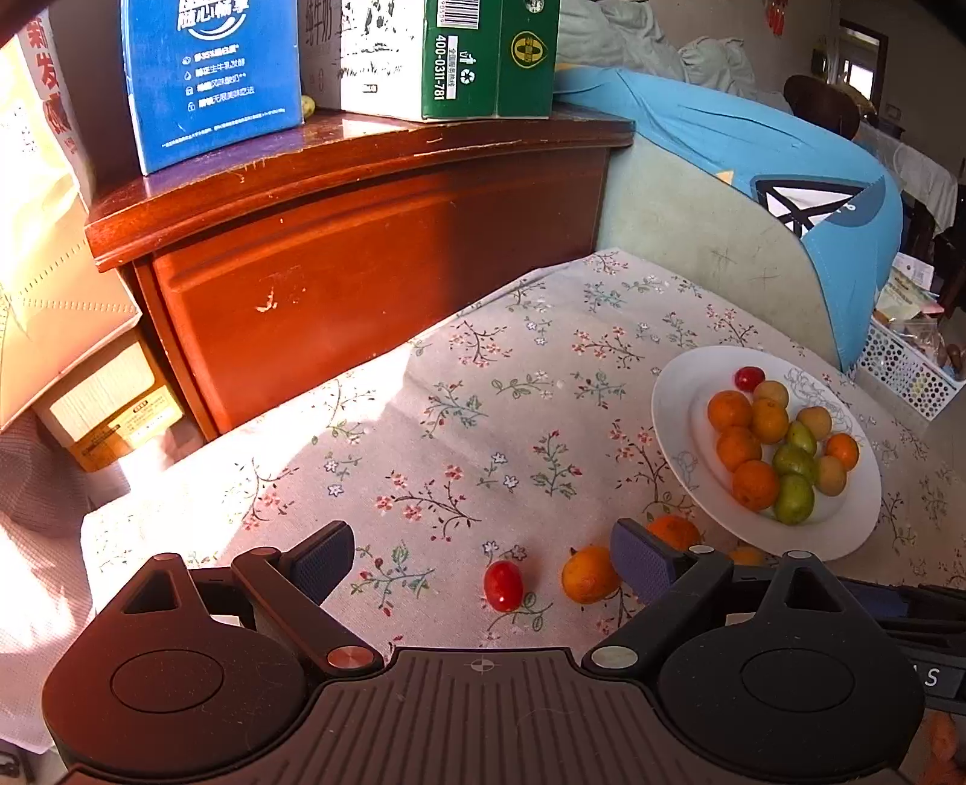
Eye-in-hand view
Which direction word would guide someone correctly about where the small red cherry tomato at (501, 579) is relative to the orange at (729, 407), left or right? left
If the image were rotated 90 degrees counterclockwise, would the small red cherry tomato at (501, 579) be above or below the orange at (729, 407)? below
